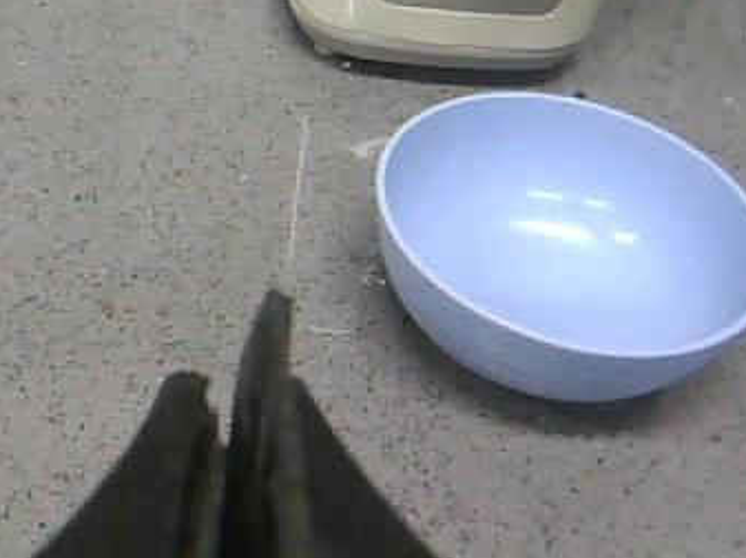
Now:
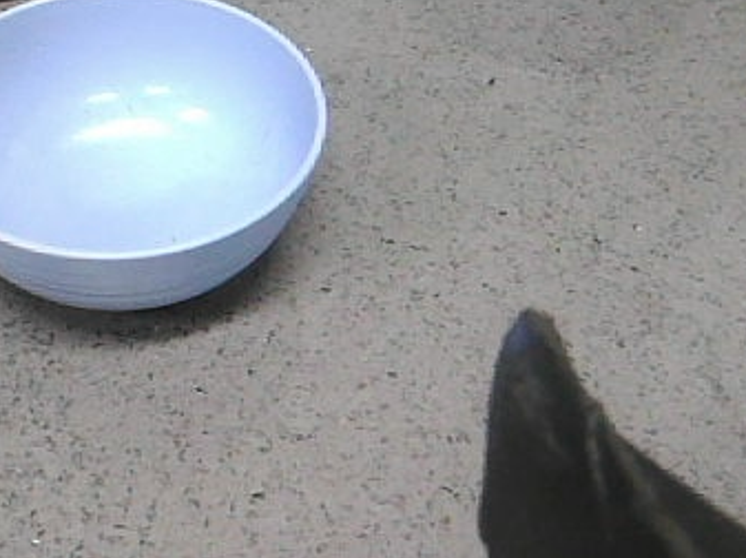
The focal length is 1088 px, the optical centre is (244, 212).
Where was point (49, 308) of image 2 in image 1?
[446, 367]
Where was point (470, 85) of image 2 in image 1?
out of view
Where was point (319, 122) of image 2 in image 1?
out of view
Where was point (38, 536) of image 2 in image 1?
out of view
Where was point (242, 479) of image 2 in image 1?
out of view
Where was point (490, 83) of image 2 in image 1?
out of view
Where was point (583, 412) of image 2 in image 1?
on the gripper
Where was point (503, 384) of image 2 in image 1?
on the gripper
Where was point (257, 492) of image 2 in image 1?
out of view
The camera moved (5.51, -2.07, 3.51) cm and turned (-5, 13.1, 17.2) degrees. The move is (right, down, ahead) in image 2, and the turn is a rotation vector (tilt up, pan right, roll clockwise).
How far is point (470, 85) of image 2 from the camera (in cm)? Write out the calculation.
Same point in image 1: out of view, so can't triangulate
Depth: about 45.3 cm
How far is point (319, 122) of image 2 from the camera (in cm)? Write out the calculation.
Same point in image 1: out of view, so can't triangulate
Depth: about 34.9 cm
